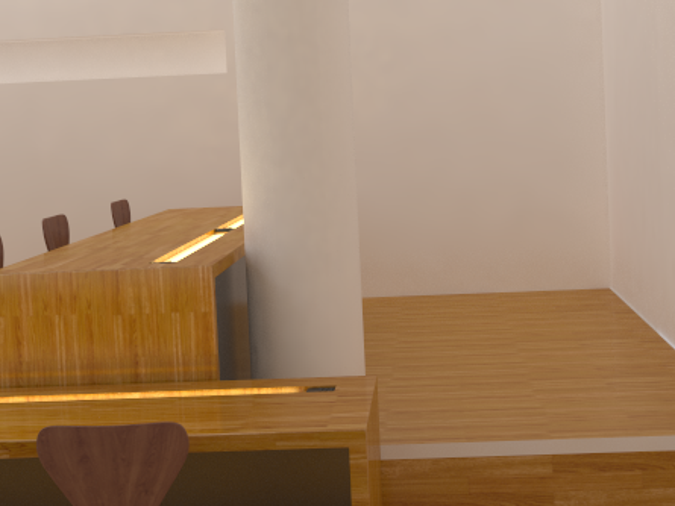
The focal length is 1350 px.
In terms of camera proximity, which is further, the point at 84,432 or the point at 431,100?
the point at 431,100

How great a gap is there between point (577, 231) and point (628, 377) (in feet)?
8.97

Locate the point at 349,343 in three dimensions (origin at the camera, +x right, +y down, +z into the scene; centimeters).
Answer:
(4, 33, 493)

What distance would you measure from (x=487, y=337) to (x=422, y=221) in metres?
1.69

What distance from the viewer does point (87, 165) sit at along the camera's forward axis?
812cm

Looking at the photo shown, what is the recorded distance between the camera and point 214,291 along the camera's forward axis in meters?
4.46

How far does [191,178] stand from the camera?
318 inches

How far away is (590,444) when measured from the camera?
438cm

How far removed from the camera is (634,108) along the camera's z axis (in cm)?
674

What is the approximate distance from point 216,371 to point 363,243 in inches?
144

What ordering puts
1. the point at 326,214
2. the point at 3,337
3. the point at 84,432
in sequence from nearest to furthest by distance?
the point at 84,432 → the point at 3,337 → the point at 326,214

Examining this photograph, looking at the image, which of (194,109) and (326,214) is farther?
(194,109)

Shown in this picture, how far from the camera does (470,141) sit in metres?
7.95

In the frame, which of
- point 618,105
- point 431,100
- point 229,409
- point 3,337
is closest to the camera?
point 229,409

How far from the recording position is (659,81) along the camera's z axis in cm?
599

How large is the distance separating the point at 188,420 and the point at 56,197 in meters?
4.55

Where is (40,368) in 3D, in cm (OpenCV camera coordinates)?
(-98, 38, 449)

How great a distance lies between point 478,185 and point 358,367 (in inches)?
126

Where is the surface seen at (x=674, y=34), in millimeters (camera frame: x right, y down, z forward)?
(1410, -917, 5568)

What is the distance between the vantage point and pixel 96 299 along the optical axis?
4458mm

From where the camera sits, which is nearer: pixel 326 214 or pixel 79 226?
pixel 326 214

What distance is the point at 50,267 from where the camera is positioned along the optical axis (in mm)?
4597

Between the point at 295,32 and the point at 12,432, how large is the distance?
5.77 ft
